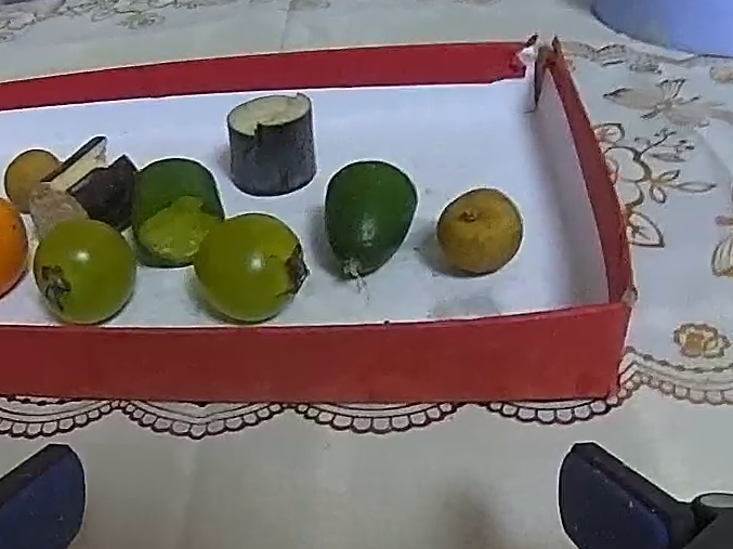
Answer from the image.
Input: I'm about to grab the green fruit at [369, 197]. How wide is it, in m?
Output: about 0.030 m
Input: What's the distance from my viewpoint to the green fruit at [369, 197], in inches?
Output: about 10.7 in
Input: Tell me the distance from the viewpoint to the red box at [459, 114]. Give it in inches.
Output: about 14.1 in
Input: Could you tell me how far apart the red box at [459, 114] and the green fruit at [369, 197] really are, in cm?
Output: about 10.9 cm
